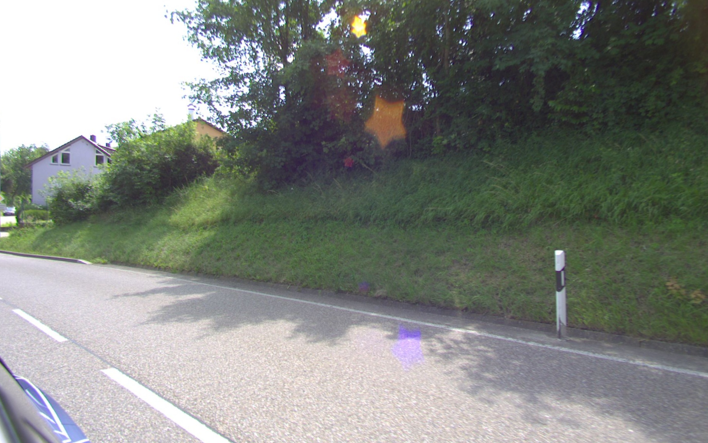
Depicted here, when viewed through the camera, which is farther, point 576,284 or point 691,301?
point 576,284

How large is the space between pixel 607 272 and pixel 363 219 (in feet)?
17.9

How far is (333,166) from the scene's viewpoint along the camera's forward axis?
43.4 feet

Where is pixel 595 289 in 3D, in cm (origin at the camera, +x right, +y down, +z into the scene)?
(342, 94, 542)

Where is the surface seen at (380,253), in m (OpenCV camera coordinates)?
(0.58, 0.67, 8.27)

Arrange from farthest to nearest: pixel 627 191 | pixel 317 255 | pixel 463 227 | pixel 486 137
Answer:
pixel 486 137 > pixel 317 255 > pixel 463 227 > pixel 627 191

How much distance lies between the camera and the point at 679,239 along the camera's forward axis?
216 inches

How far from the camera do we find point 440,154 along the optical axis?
35.1ft

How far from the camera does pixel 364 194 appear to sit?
10803 millimetres

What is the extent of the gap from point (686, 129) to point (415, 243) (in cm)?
537

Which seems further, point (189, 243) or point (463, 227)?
point (189, 243)

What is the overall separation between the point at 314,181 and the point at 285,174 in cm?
124

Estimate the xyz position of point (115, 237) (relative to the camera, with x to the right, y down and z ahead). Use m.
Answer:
(-10.58, 0.70, 16.87)

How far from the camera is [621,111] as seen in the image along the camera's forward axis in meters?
8.33

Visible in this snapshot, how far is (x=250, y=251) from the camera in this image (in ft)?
35.2

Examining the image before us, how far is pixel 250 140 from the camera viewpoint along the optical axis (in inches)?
563

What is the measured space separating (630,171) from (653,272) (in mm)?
2259

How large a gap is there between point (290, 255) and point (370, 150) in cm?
390

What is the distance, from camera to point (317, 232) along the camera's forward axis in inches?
398

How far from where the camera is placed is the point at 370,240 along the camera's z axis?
879 centimetres

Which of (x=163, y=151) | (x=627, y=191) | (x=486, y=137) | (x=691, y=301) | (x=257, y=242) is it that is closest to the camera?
(x=691, y=301)

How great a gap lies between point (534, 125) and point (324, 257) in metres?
6.25

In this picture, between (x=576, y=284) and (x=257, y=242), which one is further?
(x=257, y=242)
